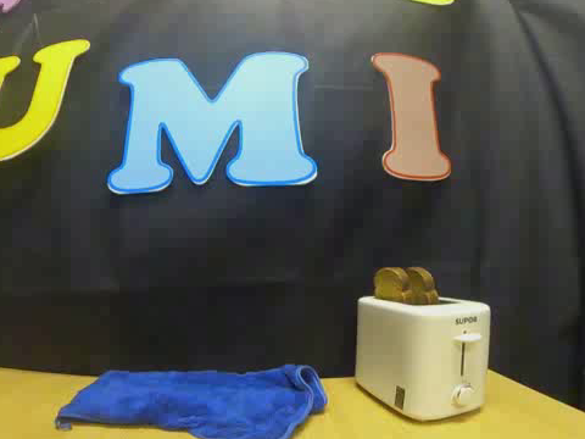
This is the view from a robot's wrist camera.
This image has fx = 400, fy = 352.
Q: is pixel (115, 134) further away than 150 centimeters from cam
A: no
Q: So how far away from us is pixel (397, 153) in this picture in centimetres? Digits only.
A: 70
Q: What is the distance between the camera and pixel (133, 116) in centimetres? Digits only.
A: 68
